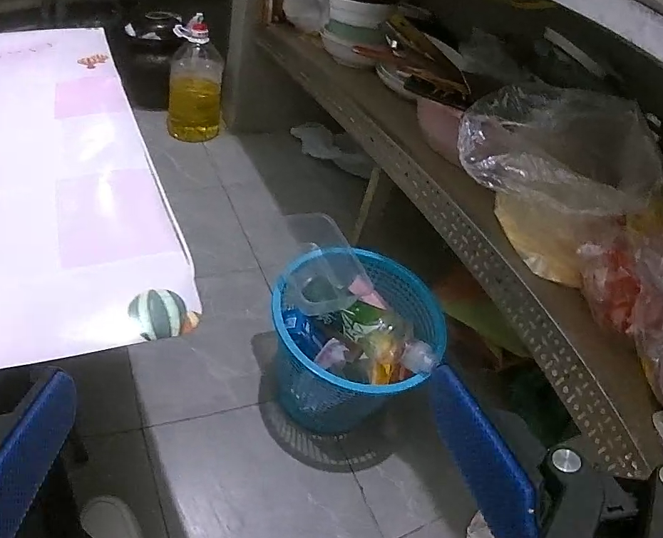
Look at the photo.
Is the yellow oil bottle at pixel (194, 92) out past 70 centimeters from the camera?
yes

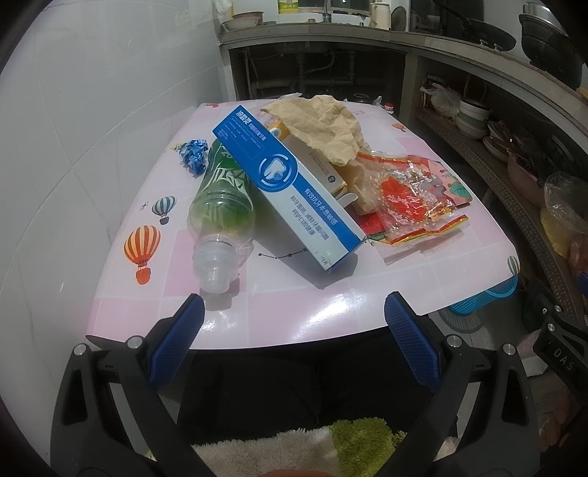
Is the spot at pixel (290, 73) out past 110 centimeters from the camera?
yes

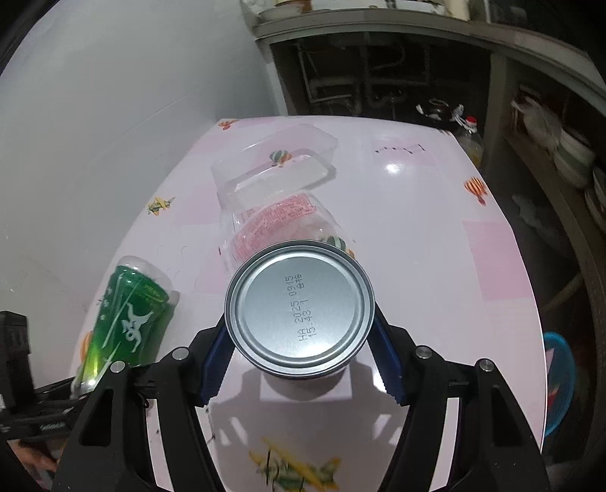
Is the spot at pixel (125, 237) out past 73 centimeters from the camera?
no

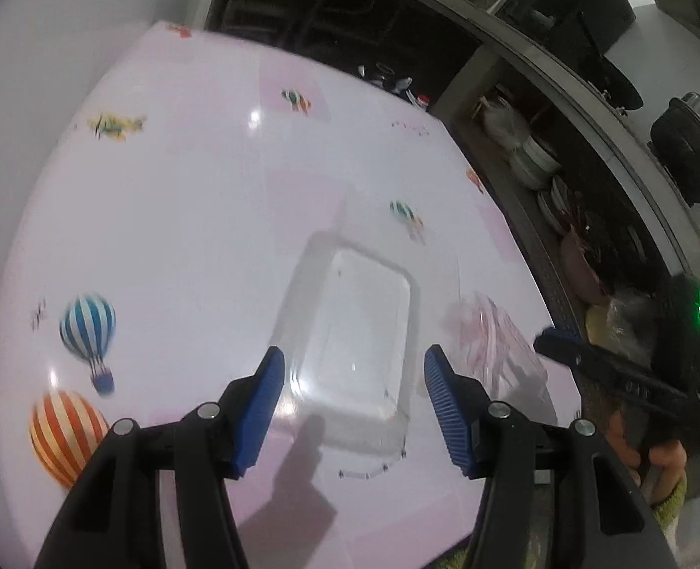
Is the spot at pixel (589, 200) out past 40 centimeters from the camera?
yes

